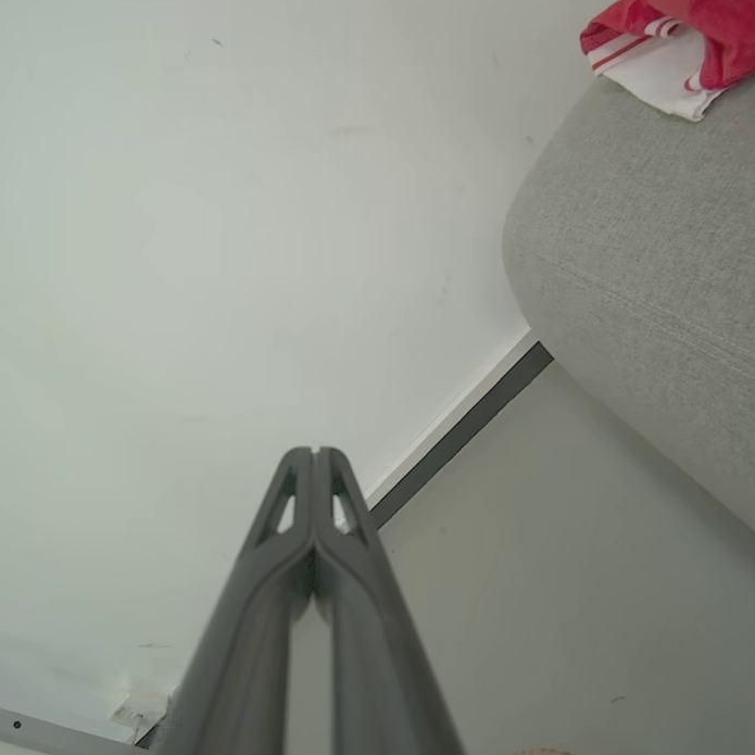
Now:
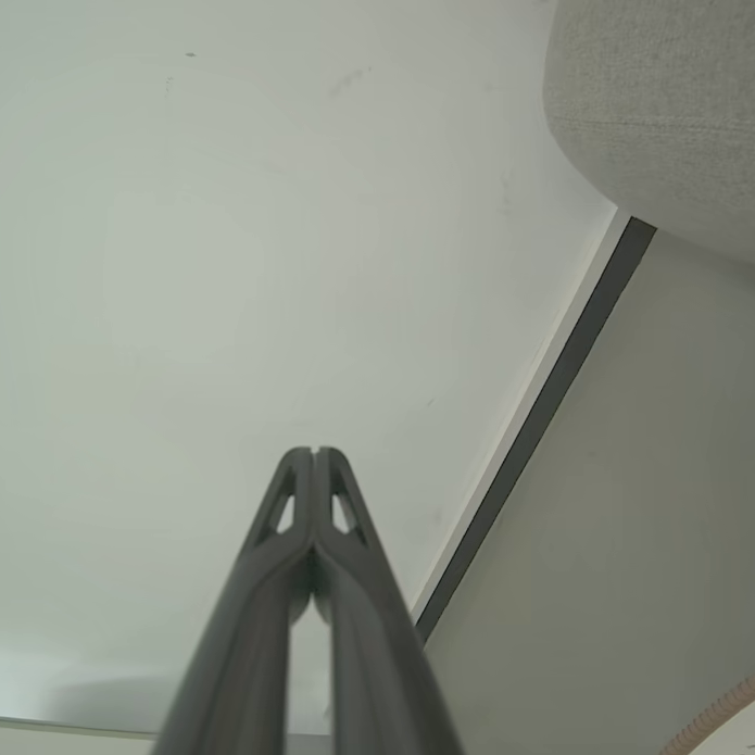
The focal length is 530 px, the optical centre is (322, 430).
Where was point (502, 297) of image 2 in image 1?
[411, 370]
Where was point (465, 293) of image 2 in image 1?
[382, 355]
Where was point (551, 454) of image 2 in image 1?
[406, 522]
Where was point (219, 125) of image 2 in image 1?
[219, 114]
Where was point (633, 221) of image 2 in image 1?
[538, 346]
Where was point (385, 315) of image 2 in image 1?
[306, 347]
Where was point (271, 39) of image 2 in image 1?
[295, 63]
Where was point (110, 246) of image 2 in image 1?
[65, 176]
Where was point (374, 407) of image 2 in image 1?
[266, 428]
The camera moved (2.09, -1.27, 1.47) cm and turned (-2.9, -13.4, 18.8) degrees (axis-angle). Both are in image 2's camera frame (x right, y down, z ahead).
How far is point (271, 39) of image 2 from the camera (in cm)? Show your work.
Match in image 1: (295, 63)
Lens distortion: too large to triangulate
Estimated depth: about 53.5 cm
